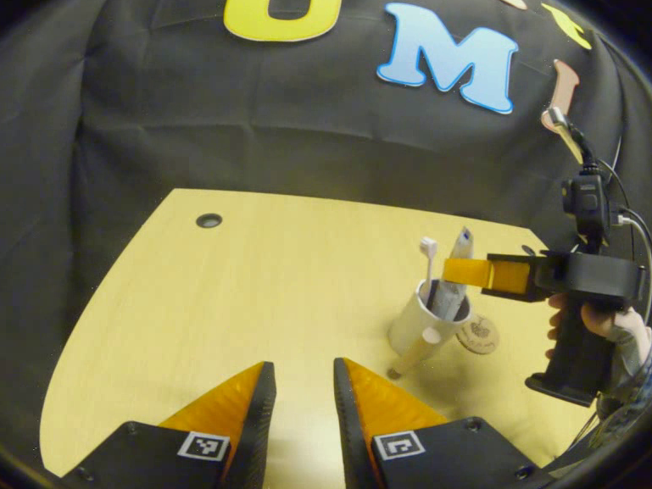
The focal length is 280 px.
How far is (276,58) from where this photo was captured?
48.5 centimetres

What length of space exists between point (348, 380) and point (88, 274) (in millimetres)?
1178

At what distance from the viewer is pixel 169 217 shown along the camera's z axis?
1.662ft

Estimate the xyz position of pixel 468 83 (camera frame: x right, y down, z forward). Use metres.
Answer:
(0.372, -0.453, 0.484)

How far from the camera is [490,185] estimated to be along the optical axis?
0.648 meters

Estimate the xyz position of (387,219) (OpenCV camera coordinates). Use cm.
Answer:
(15.2, -7.0, 64.0)

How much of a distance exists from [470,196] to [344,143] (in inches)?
15.32

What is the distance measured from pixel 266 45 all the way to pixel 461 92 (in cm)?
49.2

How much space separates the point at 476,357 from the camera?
1.088 feet

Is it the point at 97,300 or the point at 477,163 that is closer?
the point at 97,300

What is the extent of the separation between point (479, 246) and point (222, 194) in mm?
666

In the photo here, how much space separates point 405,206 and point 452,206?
0.467 ft

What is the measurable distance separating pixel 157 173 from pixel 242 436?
817 millimetres

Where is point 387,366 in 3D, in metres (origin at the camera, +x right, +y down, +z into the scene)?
(0.085, 0.180, 0.312)

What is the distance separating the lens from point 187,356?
0.270 meters

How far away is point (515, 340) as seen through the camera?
36.0 cm

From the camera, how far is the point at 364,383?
0.371 ft

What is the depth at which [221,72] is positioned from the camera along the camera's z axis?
0.500 metres

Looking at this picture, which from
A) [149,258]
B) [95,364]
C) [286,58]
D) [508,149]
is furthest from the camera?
[508,149]

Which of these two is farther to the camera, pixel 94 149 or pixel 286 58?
pixel 94 149

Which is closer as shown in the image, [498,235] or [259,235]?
[259,235]

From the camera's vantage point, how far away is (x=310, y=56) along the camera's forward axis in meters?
0.482

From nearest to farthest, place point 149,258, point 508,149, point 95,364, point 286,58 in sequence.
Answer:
point 95,364 < point 149,258 < point 286,58 < point 508,149
